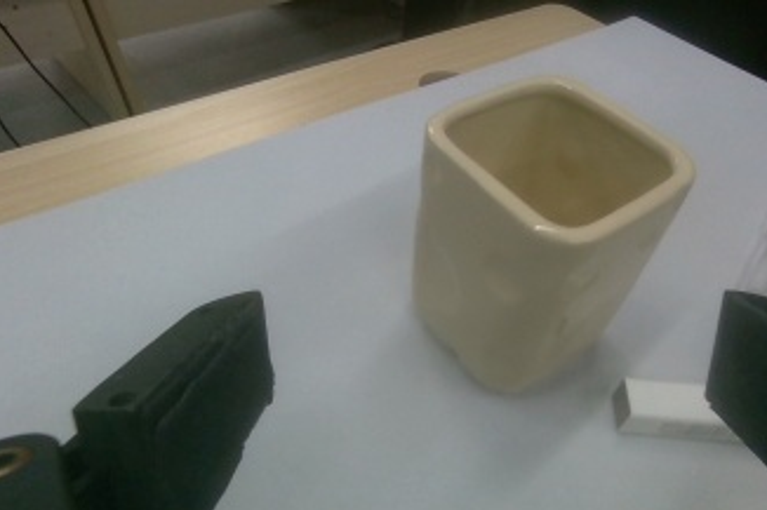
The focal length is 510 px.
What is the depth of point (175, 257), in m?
0.272
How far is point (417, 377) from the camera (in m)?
0.241
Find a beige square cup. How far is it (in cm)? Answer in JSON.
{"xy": [556, 182], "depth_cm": 24.4}
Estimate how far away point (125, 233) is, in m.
0.279
